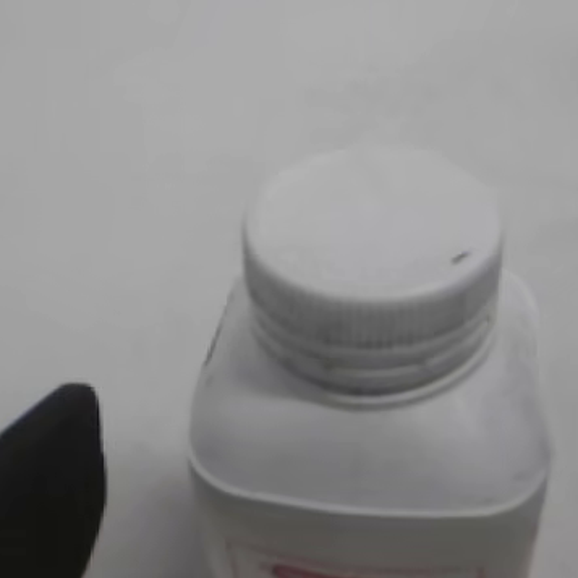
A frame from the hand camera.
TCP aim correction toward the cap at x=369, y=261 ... 0 centimeters to the right, then 3 centimeters up
